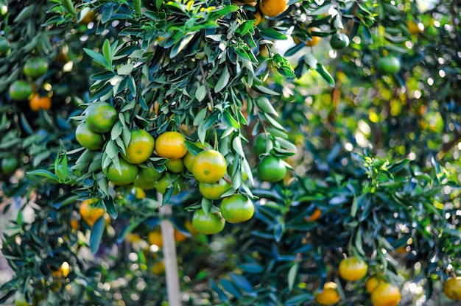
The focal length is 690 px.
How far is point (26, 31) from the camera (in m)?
1.597
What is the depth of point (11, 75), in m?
1.608
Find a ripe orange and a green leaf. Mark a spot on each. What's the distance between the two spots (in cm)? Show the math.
Ripe orange: at (209, 166), depth ≈ 121.4 cm
Green leaf: at (43, 173), depth ≈ 127.1 cm
Difference in the image plane ≈ 30.8 cm
Depth difference = 127.1 - 121.4 = 5.7 cm
Total distance = √(difference in the image plane² + depth difference²) = √(30.8² + 5.7²) = 31.3 cm
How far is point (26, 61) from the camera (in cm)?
160.6
